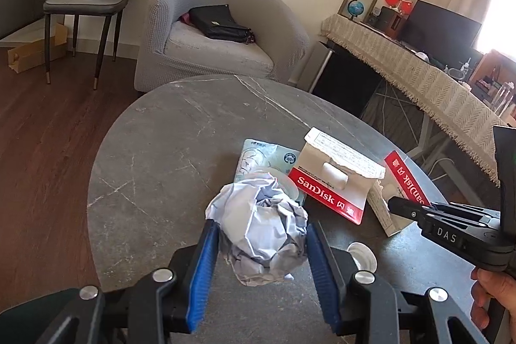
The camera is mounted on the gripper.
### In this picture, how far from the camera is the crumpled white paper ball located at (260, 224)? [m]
Around 0.111 metres.

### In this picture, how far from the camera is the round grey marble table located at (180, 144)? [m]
Around 0.223 metres.

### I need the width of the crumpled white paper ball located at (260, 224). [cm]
My estimate is 4.2 centimetres.

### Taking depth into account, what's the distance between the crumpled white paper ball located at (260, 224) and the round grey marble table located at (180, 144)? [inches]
Around 5.5 inches, point to point.

